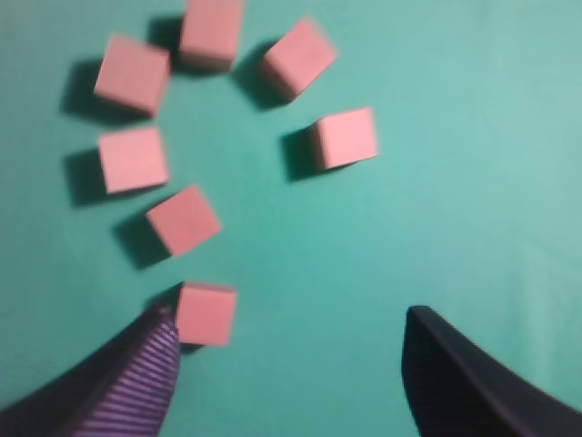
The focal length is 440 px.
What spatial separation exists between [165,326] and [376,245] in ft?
0.77

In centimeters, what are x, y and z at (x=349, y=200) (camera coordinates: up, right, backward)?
(0.1, 4.0, -31.4)

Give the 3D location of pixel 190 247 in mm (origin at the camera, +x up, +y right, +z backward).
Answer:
(-27, -60, -263)

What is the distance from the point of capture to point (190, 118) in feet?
0.96

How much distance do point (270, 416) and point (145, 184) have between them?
0.17 meters

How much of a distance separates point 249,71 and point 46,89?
126 millimetres

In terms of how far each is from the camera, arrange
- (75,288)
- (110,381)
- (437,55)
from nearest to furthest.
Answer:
(110,381) < (75,288) < (437,55)

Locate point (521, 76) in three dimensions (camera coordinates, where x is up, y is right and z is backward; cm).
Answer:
(9.6, 17.5, -34.4)

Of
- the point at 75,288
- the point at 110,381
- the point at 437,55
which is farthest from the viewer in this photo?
the point at 437,55

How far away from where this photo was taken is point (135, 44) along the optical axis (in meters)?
0.26

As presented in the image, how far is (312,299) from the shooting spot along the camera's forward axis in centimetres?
30.7

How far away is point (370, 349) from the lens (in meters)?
0.32

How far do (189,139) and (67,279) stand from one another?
0.12 metres

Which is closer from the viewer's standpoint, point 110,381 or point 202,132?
point 110,381

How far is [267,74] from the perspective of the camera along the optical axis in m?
0.29

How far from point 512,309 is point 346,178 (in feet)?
0.53

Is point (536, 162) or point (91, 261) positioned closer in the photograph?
point (91, 261)

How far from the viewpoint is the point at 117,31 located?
0.933 feet

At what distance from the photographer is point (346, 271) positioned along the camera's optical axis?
0.31 meters

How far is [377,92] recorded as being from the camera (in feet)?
1.05

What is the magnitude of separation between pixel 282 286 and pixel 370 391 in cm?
9.8

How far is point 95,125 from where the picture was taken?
0.28 meters

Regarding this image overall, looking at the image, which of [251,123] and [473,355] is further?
[251,123]
